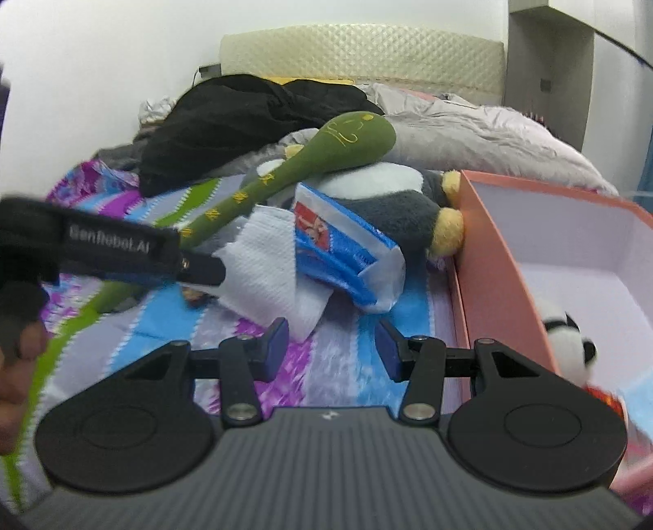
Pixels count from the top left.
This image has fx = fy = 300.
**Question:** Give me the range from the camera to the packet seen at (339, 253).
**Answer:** 28.7 cm

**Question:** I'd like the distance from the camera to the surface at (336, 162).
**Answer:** 34.9 cm

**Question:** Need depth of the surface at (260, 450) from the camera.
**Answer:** 4.5 cm

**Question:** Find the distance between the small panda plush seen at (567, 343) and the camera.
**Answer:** 16.7 cm

